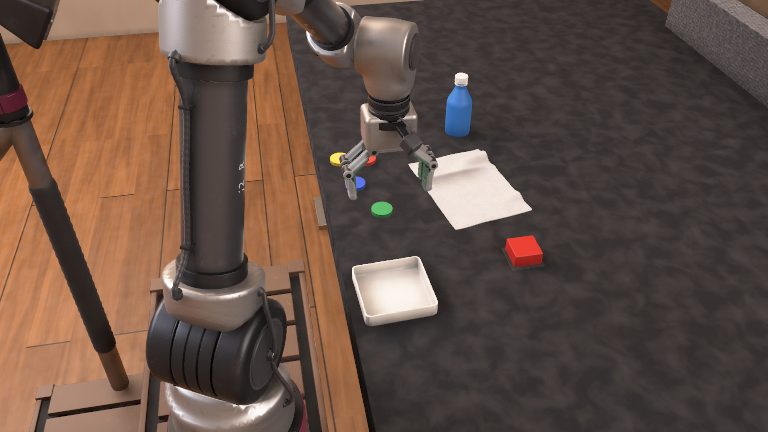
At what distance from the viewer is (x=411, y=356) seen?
43.95 inches

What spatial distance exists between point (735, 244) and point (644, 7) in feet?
3.950

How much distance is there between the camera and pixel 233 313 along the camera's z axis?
0.716 meters

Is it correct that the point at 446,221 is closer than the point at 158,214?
Yes

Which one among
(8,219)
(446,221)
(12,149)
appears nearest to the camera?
(446,221)

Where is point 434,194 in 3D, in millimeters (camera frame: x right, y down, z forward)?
(109, -46, 1454)

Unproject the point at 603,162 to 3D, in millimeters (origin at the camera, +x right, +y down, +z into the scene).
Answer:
(505, -123, 1553)

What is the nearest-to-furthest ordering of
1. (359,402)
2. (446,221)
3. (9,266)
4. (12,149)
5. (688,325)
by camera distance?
(688,325) → (446,221) → (359,402) → (9,266) → (12,149)

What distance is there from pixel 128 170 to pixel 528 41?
1.759 meters

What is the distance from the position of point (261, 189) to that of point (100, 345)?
5.378 feet

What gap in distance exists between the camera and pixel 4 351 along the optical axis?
2.110m

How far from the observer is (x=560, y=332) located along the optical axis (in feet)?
3.797

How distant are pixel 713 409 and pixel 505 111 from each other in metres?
0.914

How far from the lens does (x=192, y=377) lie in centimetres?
74.5

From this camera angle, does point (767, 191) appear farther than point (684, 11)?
No

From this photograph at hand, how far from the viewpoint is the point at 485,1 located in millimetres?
2294

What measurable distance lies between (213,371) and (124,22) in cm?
362.4

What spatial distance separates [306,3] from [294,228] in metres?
1.839

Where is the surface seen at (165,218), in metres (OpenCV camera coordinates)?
(-0.847, 0.010, 2.618)

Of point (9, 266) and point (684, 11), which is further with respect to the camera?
point (9, 266)

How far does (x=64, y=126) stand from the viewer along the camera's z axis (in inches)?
123.46

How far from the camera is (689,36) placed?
2027 millimetres

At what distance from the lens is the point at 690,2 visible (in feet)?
6.570
